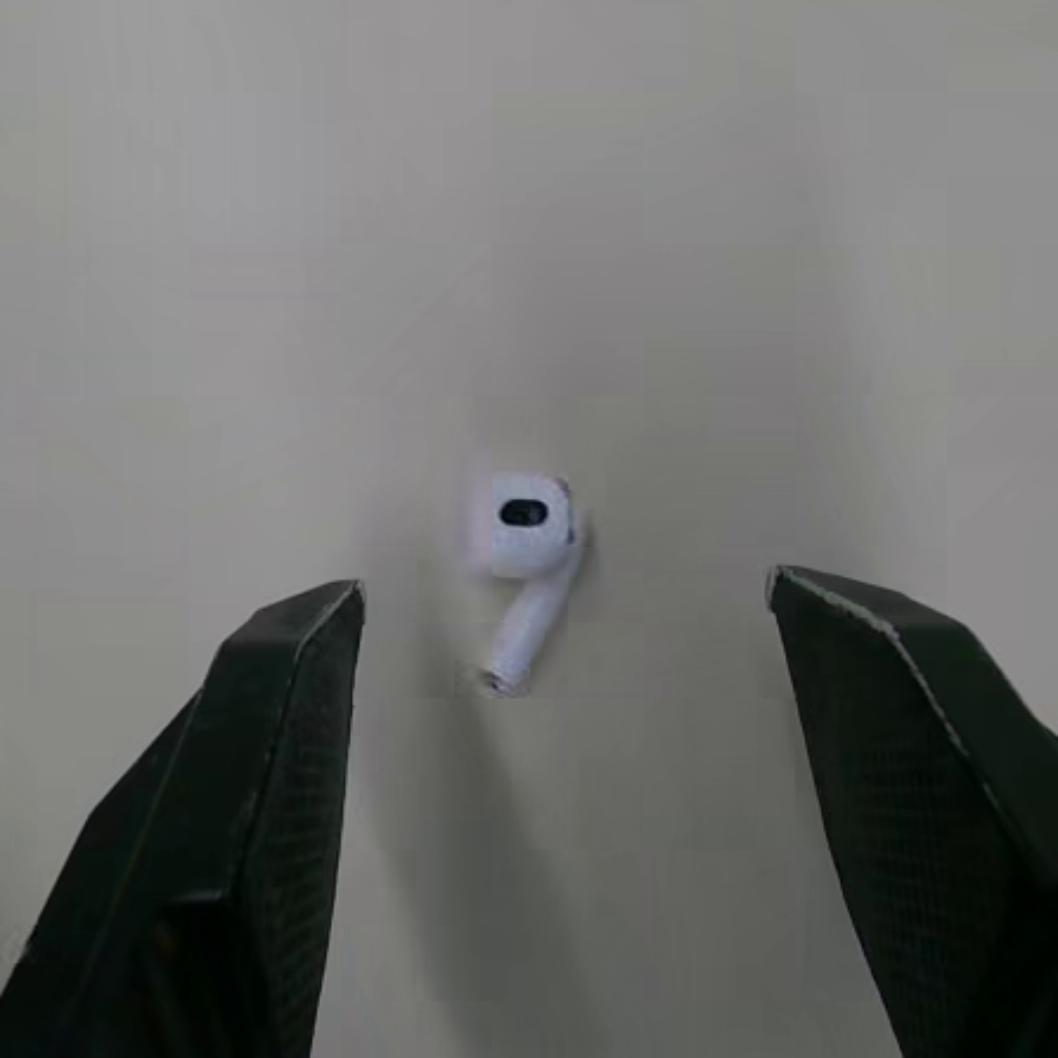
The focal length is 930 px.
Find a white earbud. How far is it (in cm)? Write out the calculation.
Location: (526, 531)
Opposite edges: (529, 474), (529, 673)
Apparent span = 673 - 474 = 199 px
Actual span ≈ 2.8 cm
Depth = focal length * actual span / apparent span = 930 * 2.8 / 199 = 13.1 cm
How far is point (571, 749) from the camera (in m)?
0.132
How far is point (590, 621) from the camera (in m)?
0.130
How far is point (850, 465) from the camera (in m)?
0.130
